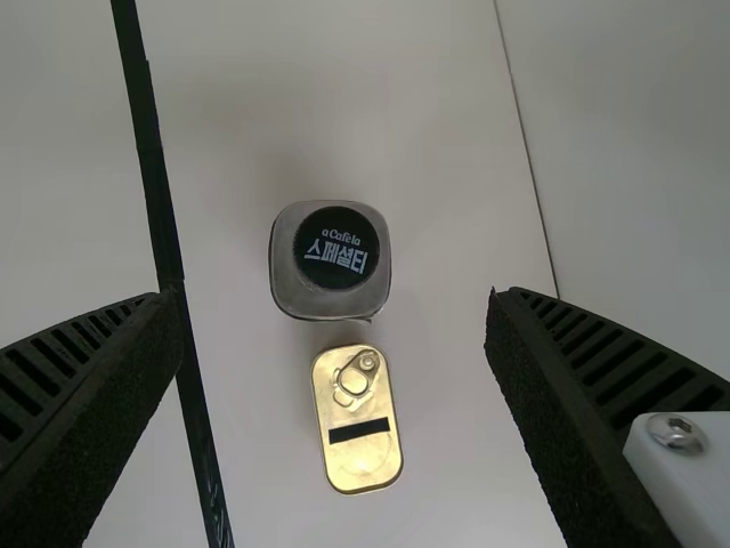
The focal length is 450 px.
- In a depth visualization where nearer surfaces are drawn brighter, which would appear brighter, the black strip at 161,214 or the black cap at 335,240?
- The black cap
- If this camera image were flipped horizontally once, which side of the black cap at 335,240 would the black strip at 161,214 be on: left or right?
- Right
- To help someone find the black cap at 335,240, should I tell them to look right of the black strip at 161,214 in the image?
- Yes
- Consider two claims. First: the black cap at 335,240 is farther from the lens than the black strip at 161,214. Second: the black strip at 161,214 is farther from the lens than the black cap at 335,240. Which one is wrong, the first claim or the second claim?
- The first claim
